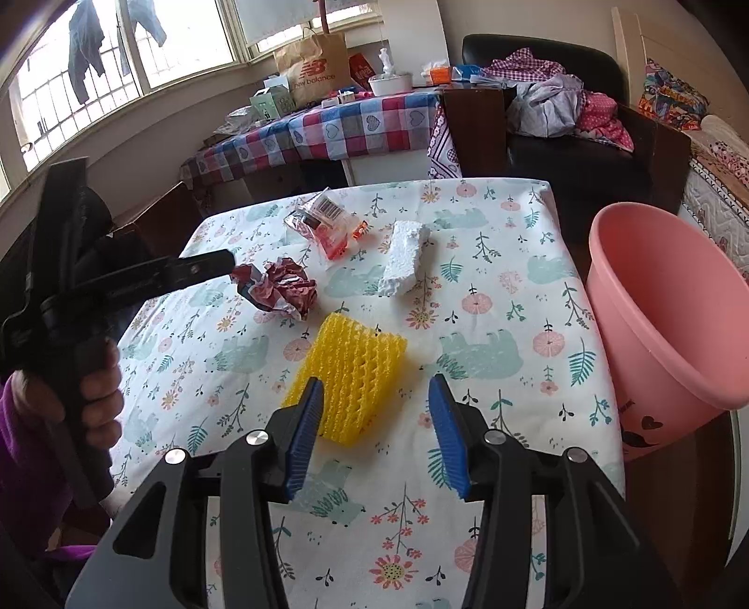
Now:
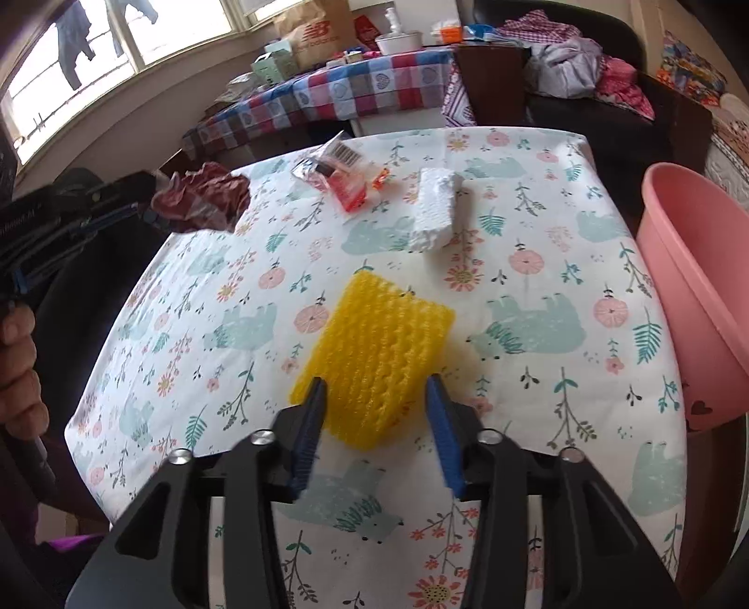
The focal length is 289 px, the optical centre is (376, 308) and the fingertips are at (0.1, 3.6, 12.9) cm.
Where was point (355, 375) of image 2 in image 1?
[332, 390]
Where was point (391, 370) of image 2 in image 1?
[359, 388]
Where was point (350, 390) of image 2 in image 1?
[329, 403]
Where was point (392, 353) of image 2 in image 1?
[360, 375]
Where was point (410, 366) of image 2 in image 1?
[375, 386]
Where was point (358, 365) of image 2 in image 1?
[335, 383]
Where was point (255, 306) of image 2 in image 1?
[251, 337]
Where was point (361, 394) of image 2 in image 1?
[333, 407]
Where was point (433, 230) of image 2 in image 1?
[398, 279]
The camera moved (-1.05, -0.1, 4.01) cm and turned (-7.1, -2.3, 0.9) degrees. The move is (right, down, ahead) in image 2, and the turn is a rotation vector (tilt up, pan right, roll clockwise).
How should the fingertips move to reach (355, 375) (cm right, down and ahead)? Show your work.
Same point in image 1: (332, 390)
Lens distortion: too large to triangulate
Depth ≈ 12.7 cm
Right of the camera = (x − centre x) × depth ÷ focal length = (355 − 376) × 12.7 ÷ 289 = -0.9 cm
Down from the camera = (y − centre y) × depth ÷ focal length = (375 − 308) × 12.7 ÷ 289 = 2.9 cm
Offset = (right, down, depth) − fingertips = (-0.9, 2.9, 12.7) − (0.1, 3.6, 12.9) = (-1.0, -0.7, -0.2) cm
Between the fingers? yes
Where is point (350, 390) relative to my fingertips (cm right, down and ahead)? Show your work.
Same point in image 1: (329, 403)
Lens distortion: too large to triangulate
Depth ≈ 12.3 cm
Right of the camera = (x − centre x) × depth ÷ focal length = (350 − 376) × 12.3 ÷ 289 = -1.1 cm
Down from the camera = (y − centre y) × depth ÷ focal length = (390 − 308) × 12.3 ÷ 289 = 3.5 cm
Offset = (right, down, depth) − fingertips = (-1.1, 3.5, 12.3) − (0.1, 3.6, 12.9) = (-1.2, -0.1, -0.6) cm
Between the fingers? yes
